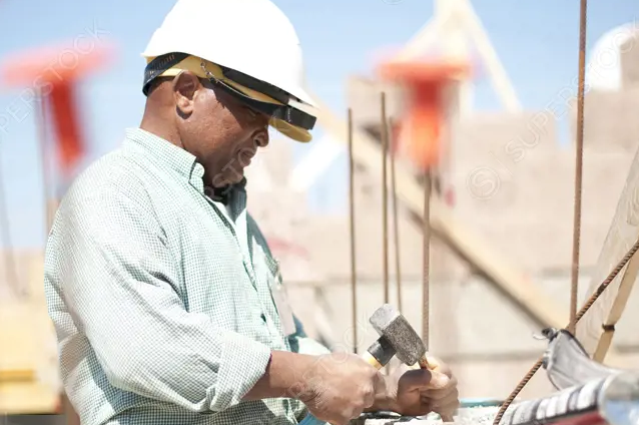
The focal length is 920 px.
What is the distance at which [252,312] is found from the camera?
2235 mm

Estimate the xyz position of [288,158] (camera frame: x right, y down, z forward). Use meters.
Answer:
(-0.25, -0.44, 7.59)

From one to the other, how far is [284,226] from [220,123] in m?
4.75

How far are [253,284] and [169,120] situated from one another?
1.53ft

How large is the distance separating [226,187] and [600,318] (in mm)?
1143

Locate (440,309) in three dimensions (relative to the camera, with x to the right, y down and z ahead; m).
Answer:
(0.26, 0.21, 2.01)

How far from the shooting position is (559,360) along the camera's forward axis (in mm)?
2193

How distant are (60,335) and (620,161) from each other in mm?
7107

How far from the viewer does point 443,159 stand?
834cm

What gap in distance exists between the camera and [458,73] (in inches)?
436

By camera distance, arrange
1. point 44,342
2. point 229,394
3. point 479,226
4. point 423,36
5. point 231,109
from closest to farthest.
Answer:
point 229,394, point 231,109, point 44,342, point 479,226, point 423,36

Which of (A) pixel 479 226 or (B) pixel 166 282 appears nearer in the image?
(B) pixel 166 282

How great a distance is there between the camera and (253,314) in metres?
2.24

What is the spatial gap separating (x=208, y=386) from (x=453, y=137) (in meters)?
6.94

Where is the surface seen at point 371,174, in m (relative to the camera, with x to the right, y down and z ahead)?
(0.46, -0.33, 8.23)

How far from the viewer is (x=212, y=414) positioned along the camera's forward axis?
2085 millimetres

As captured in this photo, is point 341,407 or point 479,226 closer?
point 341,407

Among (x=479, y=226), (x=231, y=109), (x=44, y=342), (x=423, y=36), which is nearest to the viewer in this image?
(x=231, y=109)

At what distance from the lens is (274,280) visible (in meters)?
2.54

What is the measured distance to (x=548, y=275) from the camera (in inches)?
329

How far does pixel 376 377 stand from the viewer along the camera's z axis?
213 centimetres

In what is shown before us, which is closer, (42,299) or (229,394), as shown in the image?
(229,394)

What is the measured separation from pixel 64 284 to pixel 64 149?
822 mm
